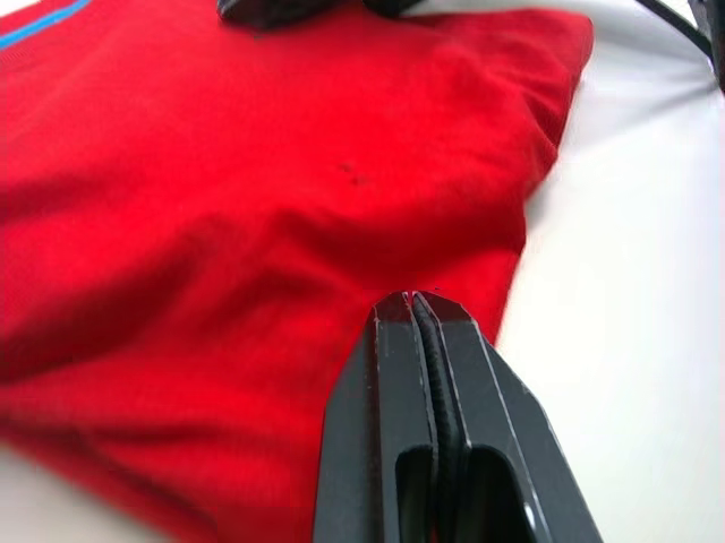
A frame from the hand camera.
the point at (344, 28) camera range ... 6.5 in
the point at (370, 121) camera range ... 5.3 in
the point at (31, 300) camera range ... 3.5 in
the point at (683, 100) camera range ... 7.4 in
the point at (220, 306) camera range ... 3.7 in
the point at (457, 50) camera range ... 6.1 in
